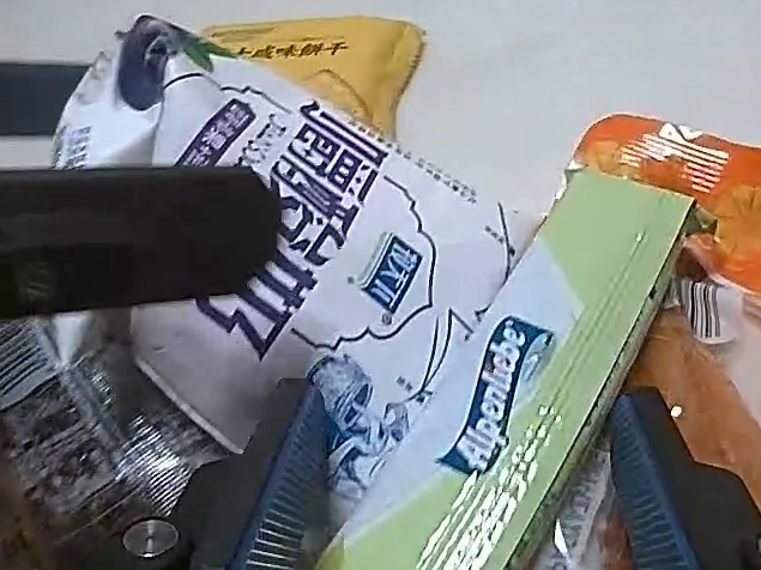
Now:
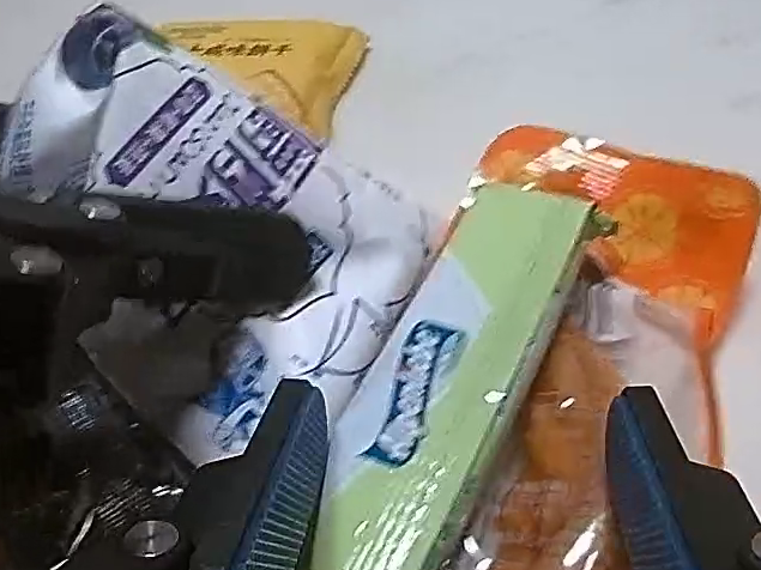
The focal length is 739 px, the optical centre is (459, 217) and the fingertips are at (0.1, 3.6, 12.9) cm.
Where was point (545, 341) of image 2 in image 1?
[639, 341]
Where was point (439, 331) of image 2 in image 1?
[525, 331]
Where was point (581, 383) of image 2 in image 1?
[689, 388]
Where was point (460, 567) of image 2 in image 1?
out of view
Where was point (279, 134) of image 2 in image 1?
[334, 149]
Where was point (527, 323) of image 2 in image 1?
[623, 324]
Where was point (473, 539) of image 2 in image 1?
[573, 556]
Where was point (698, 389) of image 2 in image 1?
out of view
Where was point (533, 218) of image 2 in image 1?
[630, 212]
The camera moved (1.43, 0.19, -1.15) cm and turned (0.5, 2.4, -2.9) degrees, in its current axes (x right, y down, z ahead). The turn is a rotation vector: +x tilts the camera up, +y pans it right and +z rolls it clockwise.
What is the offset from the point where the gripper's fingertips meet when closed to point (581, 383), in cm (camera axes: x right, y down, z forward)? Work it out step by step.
Same point in image 1: (689, 388)
Lens distortion: too large to triangulate
Estimated depth ~ 14.9 cm
Right of the camera ~ 2.5 cm
Down from the camera ~ 3.5 cm
From the fingertips = (right, down, depth) - fingertips = (2.5, 3.5, 14.9) - (0.1, 3.6, 12.9) = (2.4, -0.1, 2.0) cm
Would closing now pinch that exact spot? no
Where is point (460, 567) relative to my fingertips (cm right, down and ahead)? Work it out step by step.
Same point in image 1: out of view, so can't triangulate
Estimated depth ~ 12.4 cm
Right of the camera ~ 0.0 cm
Down from the camera ~ 6.4 cm
From the fingertips = (right, down, depth) - fingertips = (0.0, 6.4, 12.4) - (0.1, 3.6, 12.9) = (-0.1, 2.8, -0.5) cm
Would closing now pinch that exact spot? no
